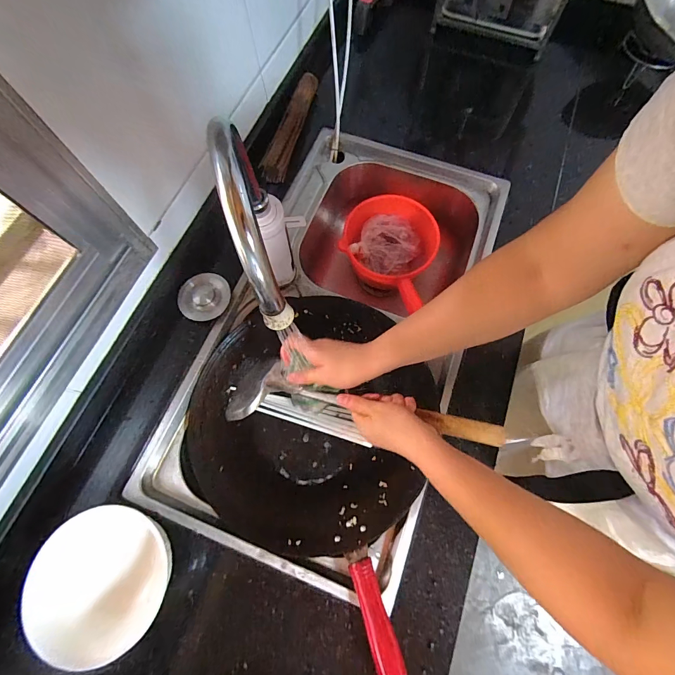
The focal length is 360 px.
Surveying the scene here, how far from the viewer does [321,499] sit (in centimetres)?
55.5

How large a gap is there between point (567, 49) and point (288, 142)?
72.8 cm

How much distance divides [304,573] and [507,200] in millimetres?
702

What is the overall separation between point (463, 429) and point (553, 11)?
0.86 m

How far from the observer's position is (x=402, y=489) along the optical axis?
20.83 inches

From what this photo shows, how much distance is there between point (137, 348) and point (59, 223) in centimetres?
21.2

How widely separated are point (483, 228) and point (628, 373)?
472mm

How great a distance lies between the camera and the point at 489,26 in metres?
0.73

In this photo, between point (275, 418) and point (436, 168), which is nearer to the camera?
point (275, 418)

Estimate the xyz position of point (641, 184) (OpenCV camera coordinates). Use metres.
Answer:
(0.210, -0.106, 0.233)

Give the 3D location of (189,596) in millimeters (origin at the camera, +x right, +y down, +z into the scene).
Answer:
(-186, 326, 473)

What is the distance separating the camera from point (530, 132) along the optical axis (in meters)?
0.97

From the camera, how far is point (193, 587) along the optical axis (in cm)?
47.4

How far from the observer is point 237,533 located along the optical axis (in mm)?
511

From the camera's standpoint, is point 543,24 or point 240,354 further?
point 543,24

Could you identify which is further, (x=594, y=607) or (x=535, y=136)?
(x=535, y=136)

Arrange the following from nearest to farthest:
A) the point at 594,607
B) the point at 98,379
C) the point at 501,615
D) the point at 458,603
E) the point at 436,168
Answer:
1. the point at 594,607
2. the point at 458,603
3. the point at 98,379
4. the point at 436,168
5. the point at 501,615

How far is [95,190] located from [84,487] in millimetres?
391

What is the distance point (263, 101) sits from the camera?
26.35 inches

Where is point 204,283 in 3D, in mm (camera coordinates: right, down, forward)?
(-218, -90, 593)

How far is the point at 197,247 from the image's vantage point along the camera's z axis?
58.6 centimetres

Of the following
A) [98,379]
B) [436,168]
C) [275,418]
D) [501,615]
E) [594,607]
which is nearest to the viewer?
[594,607]

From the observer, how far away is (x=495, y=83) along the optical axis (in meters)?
0.84
